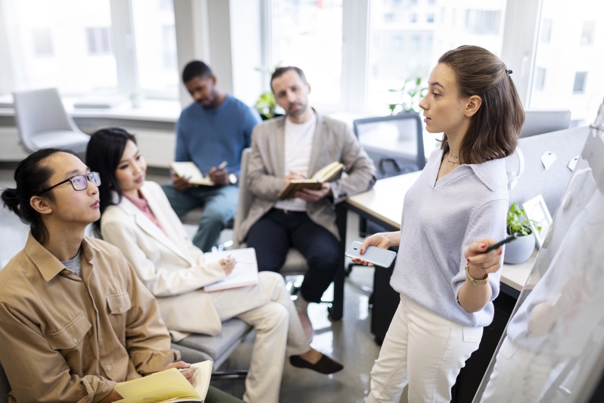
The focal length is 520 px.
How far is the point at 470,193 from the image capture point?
4.29ft

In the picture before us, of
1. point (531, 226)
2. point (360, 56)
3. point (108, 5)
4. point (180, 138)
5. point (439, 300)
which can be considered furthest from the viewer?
point (108, 5)

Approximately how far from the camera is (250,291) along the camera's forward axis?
2080 millimetres

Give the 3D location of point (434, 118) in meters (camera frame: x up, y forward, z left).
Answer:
(0.21, 1.35, -0.34)

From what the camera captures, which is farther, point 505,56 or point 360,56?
point 360,56

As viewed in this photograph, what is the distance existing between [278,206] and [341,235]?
14.0 inches

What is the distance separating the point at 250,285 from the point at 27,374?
0.90 metres

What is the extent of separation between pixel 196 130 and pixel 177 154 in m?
0.20

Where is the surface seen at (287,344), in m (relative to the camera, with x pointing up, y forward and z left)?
(-0.61, 2.22, 0.06)

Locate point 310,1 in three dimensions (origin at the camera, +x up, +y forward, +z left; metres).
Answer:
(1.70, 4.41, -0.07)

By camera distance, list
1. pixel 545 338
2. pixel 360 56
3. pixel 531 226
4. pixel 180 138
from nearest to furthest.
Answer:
pixel 545 338 → pixel 531 226 → pixel 180 138 → pixel 360 56

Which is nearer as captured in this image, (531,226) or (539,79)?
(531,226)

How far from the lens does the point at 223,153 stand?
10.9ft

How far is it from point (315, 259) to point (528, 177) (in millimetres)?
988

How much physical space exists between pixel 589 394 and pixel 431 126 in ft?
2.48

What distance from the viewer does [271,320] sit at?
2.05 meters

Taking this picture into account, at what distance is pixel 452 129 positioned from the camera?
136 centimetres

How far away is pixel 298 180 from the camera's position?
236 centimetres

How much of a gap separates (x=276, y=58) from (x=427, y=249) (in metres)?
3.70

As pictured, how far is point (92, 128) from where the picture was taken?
5.23m

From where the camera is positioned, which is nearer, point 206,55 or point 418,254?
point 418,254

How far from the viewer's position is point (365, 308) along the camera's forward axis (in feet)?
9.59

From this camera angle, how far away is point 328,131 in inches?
105
